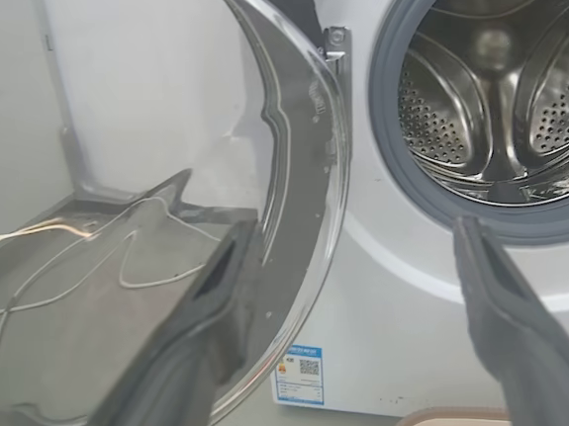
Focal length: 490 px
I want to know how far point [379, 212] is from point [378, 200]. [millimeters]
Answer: Straight line: 15 mm.
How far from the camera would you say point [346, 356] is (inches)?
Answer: It's 25.2 in away.
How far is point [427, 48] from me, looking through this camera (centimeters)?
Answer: The camera is 48.4 cm from point [427, 48].
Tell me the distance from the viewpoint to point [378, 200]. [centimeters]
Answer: Maybe 54.6 cm.
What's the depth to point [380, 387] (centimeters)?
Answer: I'd estimate 65.1 cm.
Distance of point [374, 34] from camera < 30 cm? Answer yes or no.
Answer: No.
